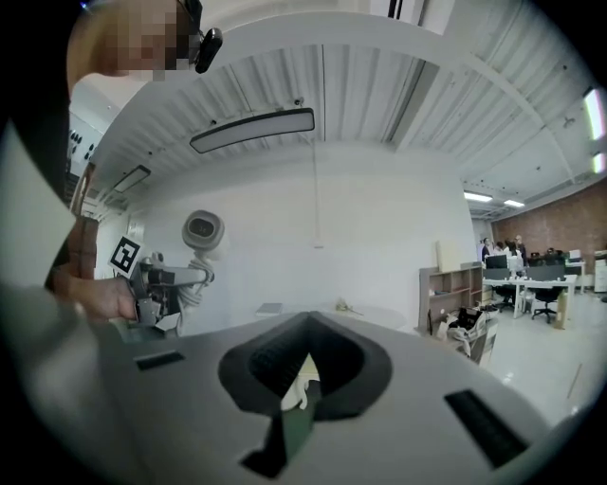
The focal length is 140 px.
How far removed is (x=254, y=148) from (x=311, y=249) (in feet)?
5.081

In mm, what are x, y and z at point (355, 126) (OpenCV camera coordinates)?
(576, -1331, 1359)

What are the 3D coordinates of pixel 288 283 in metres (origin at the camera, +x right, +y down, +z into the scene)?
(-0.162, 0.417, 1.331)

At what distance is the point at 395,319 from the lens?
1.158m

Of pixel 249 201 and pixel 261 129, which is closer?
pixel 261 129

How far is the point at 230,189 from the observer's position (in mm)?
1599

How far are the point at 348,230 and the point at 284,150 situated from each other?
4.214ft

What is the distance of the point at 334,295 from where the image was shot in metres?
1.269

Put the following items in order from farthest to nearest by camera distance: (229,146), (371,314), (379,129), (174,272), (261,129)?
(229,146)
(379,129)
(371,314)
(261,129)
(174,272)

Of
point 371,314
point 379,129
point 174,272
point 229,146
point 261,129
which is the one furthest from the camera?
point 229,146

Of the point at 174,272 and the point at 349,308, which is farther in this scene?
the point at 349,308

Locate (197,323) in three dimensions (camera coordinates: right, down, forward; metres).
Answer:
(-1.313, 1.015, 1.348)

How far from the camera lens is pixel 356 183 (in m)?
1.445

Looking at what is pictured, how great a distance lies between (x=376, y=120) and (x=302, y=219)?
4.689 feet

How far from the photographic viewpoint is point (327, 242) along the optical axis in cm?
136.4

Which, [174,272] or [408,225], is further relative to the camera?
[408,225]

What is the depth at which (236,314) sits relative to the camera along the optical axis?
1326 millimetres

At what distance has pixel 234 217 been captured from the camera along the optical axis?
152.0 cm

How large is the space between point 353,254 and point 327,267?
0.904 feet

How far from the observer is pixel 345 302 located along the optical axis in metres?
1.183

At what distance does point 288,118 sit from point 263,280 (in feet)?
4.816

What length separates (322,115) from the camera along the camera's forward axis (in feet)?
3.993

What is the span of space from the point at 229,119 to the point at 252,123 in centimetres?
56.4
